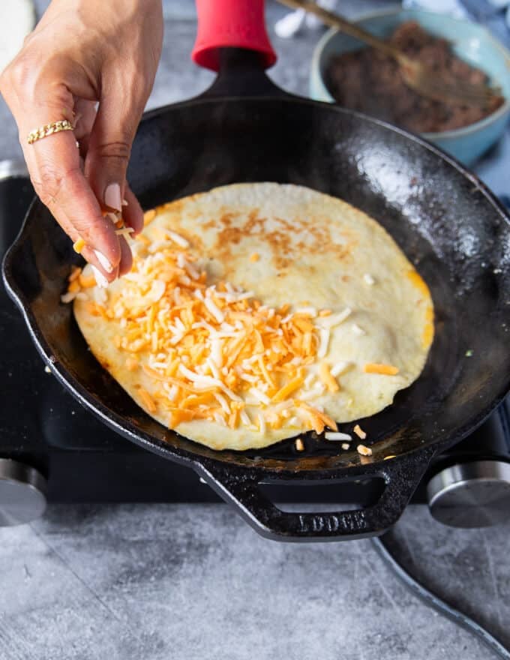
Seen from the camera, the spot at pixel (423, 69) lies at a depth of 0.824 m.
A straight line from the spot at pixel (423, 69) to the skillet handle near (321, 522) would be 0.442 m long.
The skillet handle near (321, 522) has a depth from the camera of 0.504 m.
The tortilla near (275, 276) lies at roughly 0.649 m from the camera.
In this image, the depth of the spot at pixel (239, 141) is roughly 0.711 m.
From the viewpoint of this photo, the spot at pixel (363, 314) is 0.635 m away.
